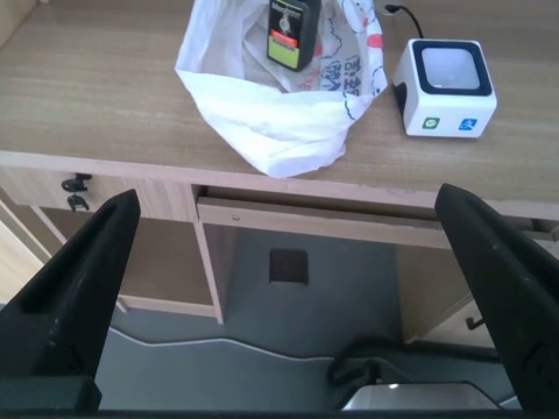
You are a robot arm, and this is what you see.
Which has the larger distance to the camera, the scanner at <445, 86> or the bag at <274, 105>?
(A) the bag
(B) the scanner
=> (B)
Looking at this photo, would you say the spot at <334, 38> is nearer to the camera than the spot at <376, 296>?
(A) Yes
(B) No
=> (A)
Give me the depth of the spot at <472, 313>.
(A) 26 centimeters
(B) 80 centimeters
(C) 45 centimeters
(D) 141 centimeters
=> (B)
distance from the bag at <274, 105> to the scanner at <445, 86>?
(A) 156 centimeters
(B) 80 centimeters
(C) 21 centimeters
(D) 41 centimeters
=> (C)
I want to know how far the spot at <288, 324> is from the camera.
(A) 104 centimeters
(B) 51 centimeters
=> (A)
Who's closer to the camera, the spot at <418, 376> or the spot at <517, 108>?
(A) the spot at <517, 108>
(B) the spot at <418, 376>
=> (A)
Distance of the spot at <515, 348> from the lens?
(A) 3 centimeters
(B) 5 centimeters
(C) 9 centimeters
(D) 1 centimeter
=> (C)
